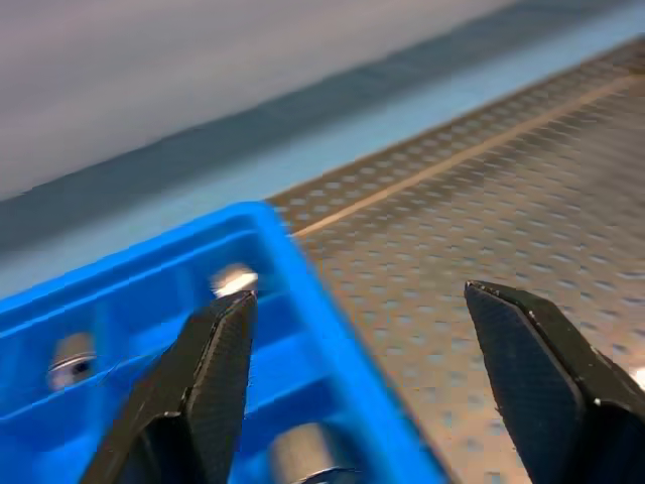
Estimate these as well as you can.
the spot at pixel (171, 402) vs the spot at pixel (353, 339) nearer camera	spot at pixel (171, 402)
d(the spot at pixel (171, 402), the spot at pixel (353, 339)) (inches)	4.9
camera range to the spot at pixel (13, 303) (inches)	8.6
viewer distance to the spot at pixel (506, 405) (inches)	3.3
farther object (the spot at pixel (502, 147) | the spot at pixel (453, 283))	spot at pixel (502, 147)
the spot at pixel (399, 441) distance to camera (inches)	5.7
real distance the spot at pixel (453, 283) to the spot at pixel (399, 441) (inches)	6.4
